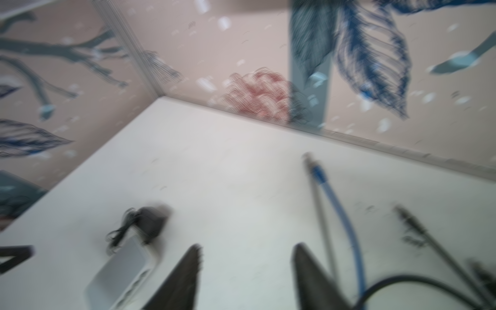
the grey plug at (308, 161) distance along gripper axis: 10 inches
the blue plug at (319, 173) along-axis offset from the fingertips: 9 inches
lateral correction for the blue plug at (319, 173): right
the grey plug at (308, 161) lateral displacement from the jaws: right 5 inches
